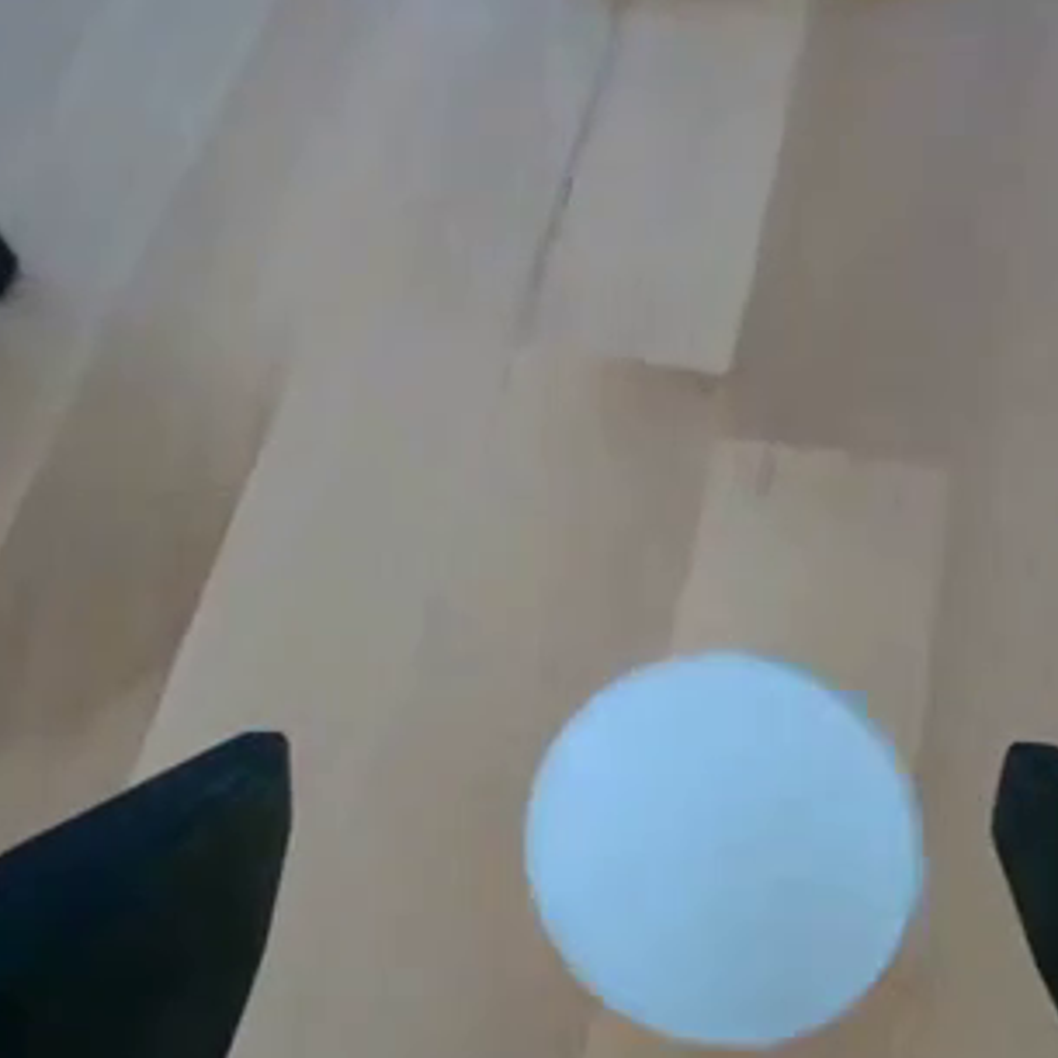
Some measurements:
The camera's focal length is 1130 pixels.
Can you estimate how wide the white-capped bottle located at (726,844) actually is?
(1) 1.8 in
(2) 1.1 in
1

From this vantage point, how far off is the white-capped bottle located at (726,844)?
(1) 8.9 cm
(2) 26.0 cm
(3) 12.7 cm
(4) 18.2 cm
3

